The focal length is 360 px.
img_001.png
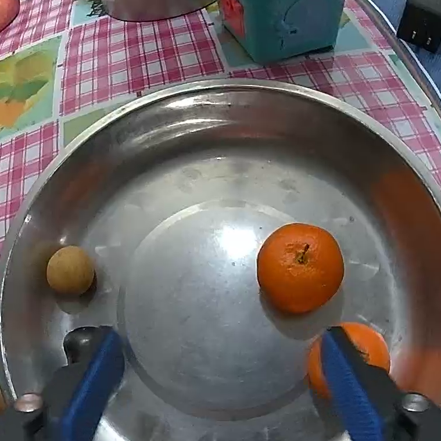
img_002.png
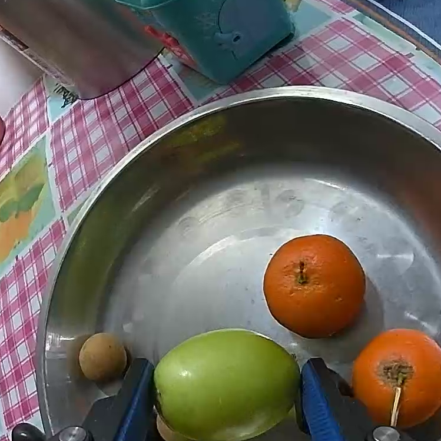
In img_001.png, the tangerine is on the right.
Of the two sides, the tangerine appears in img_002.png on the right.
